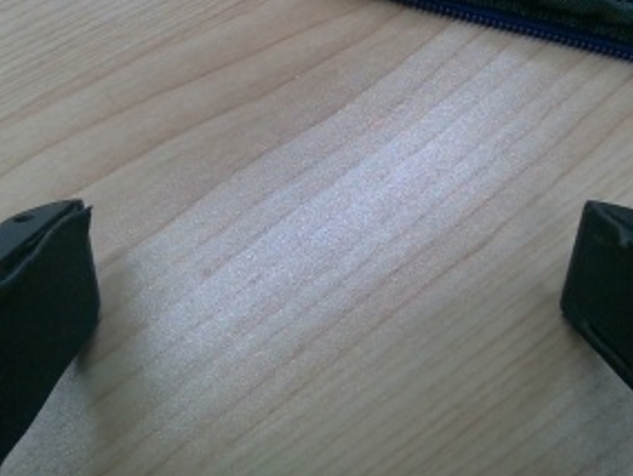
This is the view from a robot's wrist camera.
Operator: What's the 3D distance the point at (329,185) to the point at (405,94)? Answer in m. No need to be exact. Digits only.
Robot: 0.03
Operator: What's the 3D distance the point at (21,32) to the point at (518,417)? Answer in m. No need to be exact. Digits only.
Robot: 0.15
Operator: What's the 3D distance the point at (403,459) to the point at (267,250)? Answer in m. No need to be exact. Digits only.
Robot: 0.05
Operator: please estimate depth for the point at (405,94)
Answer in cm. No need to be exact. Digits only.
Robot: 12
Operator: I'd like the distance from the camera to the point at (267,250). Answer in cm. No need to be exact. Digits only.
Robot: 10
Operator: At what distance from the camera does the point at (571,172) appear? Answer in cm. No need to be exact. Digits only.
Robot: 11
